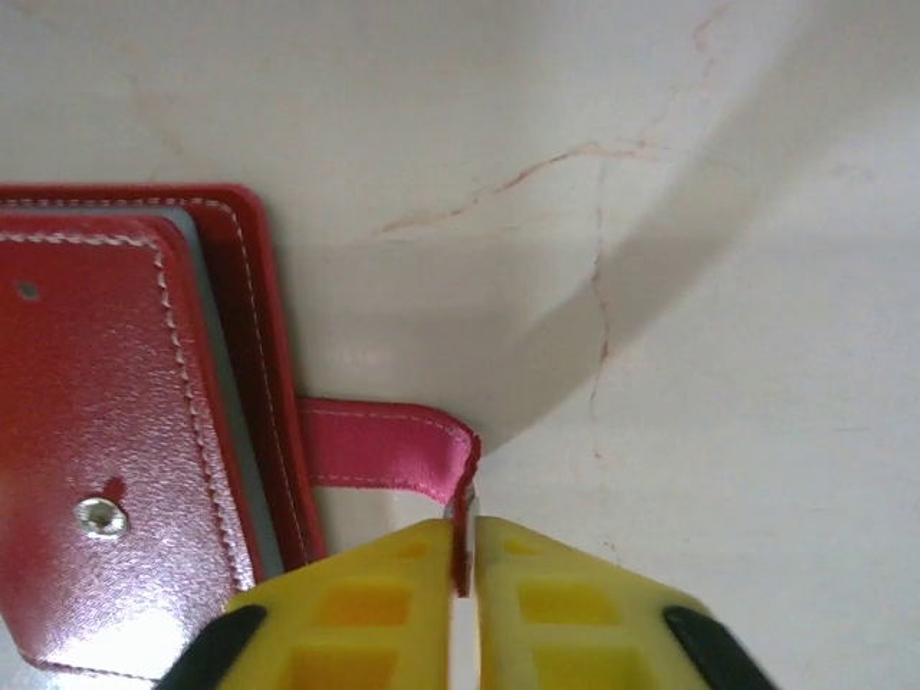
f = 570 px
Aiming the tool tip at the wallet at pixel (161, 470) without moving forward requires 5 centimeters left and 1 centimeter up.
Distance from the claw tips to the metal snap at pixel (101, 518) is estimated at 7 centimeters.
